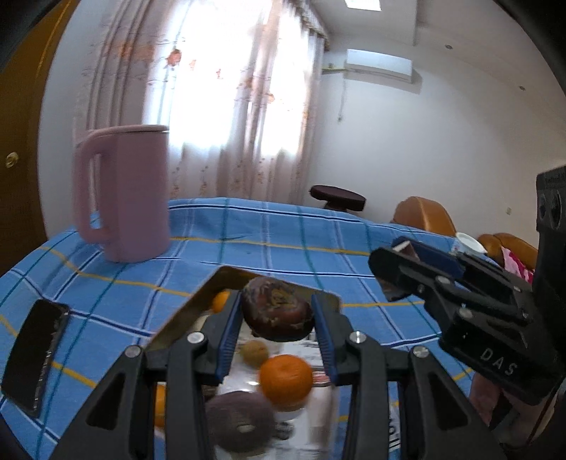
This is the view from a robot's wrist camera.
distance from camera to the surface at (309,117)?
Approx. 212 cm.
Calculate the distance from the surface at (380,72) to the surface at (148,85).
Approx. 245 cm.
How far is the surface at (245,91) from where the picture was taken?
Approx. 114 cm.
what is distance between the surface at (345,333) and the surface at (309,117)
Approx. 252 cm.
